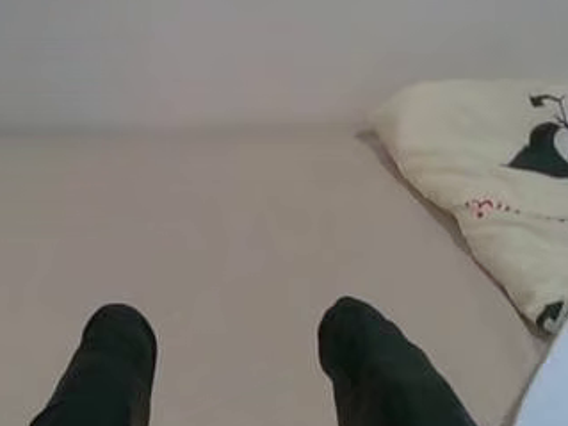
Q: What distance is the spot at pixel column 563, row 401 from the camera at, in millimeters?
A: 167 millimeters.
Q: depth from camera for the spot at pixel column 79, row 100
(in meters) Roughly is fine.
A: 0.88 meters.
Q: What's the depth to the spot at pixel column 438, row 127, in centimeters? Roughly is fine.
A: 92 centimeters.
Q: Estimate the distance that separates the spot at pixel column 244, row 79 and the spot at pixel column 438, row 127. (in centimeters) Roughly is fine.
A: 25 centimeters.
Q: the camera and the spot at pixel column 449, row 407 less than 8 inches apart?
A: Yes.
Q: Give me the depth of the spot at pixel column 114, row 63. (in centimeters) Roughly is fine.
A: 87 centimeters.
